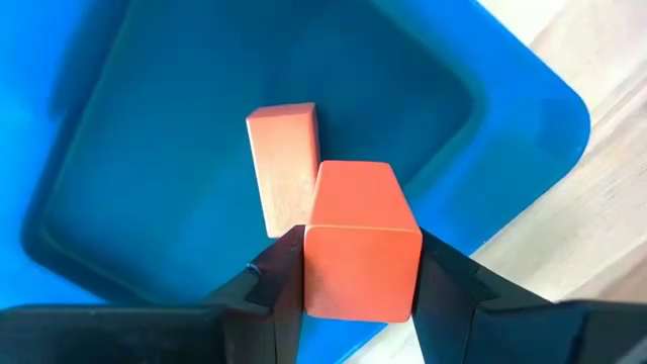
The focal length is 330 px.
Query: How wide is the orange-red block near (362,247), for grasping purposes? In cm, please.
Result: The real-world width of the orange-red block near (362,247) is close to 3.0 cm.
